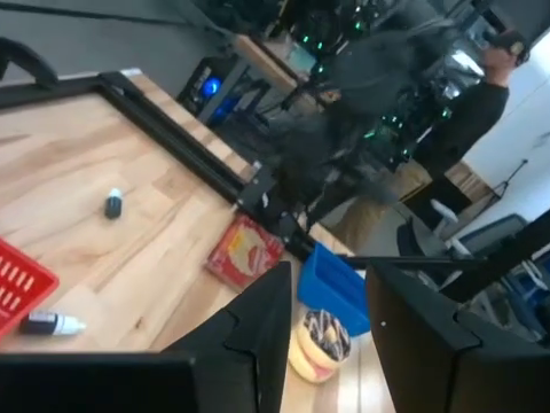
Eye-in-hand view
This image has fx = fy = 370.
### What distance is pixel (x=36, y=256) from the camera at? Reply in plain English.
Along the camera's viewing axis, pixel (x=36, y=256) is 382 millimeters out.

### farther from camera: pixel (x=62, y=39) or pixel (x=188, y=72)? Reply in plain English.
Between pixel (x=62, y=39) and pixel (x=188, y=72), the greater distance from the camera belongs to pixel (x=188, y=72).

### Does pixel (x=37, y=330) or pixel (x=232, y=163) sit farther from the camera? Reply in plain English.
Between pixel (x=37, y=330) and pixel (x=232, y=163), the one lying at greater depth is pixel (x=232, y=163).

### Give me the depth of pixel (x=100, y=129). Reply in plain English.
Measured from the camera, pixel (x=100, y=129) is 599 millimeters away.

